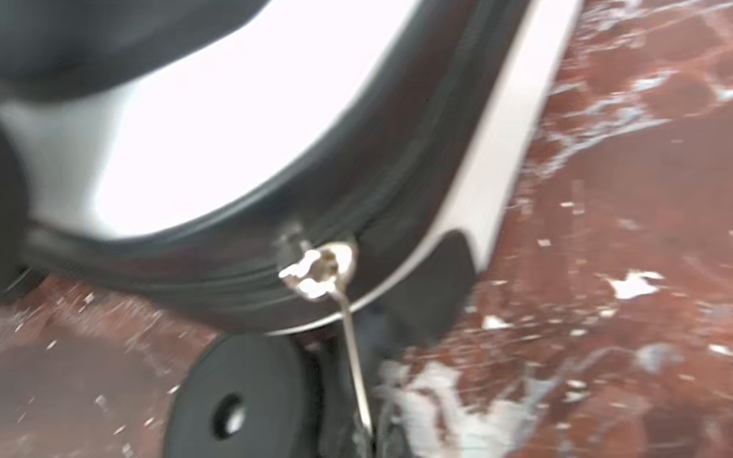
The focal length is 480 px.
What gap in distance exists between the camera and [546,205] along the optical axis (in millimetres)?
203

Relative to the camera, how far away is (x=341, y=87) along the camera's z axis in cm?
7.5

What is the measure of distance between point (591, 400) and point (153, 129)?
0.157 metres

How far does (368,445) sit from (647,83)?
0.660 feet

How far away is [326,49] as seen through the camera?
0.236 ft

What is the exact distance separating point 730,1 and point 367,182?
23.1cm

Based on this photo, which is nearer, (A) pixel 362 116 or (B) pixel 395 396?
(A) pixel 362 116

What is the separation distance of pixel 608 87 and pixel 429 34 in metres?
0.170

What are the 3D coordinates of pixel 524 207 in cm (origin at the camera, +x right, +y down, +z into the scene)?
(6.6, -0.9, 20.5)

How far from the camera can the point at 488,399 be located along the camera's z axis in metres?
0.179

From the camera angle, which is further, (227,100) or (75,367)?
(75,367)

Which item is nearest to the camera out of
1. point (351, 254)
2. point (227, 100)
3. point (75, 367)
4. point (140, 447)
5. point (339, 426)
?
point (227, 100)

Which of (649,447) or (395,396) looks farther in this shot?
(395,396)

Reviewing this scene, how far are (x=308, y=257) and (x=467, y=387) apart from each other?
11.5 cm

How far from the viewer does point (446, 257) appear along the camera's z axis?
5.50 inches

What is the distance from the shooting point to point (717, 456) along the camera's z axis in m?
0.152

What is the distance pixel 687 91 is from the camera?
0.672 feet

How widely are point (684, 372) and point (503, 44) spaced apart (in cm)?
12.1

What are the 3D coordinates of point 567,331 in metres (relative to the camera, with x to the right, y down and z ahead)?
(0.072, 0.033, 0.180)

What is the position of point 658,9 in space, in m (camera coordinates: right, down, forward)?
(0.144, -0.101, 0.228)

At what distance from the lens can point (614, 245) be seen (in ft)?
0.614

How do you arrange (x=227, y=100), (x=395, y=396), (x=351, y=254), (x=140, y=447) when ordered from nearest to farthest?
(x=227, y=100) < (x=351, y=254) < (x=395, y=396) < (x=140, y=447)

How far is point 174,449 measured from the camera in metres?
0.152
